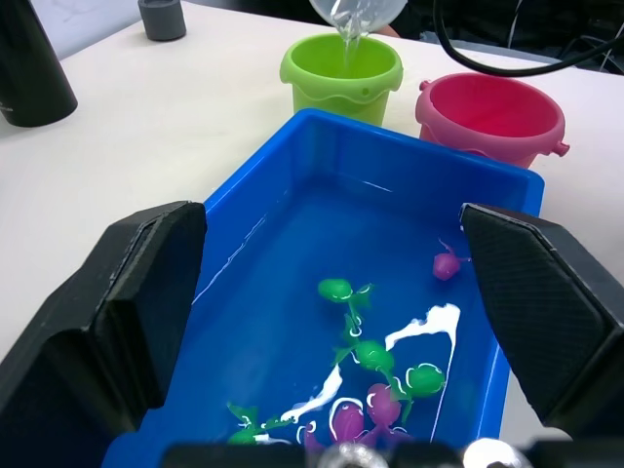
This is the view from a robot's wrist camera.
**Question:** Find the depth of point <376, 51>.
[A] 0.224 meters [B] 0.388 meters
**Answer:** B

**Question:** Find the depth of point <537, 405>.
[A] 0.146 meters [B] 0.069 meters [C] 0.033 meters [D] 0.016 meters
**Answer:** B

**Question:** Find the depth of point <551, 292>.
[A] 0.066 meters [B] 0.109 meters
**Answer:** A

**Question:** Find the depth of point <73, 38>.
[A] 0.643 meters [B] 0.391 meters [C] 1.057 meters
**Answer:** A

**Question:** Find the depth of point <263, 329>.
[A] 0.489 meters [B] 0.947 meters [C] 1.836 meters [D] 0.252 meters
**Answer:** D

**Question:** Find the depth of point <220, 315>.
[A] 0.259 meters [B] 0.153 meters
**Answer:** A

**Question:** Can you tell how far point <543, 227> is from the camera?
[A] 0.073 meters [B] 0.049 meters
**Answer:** A

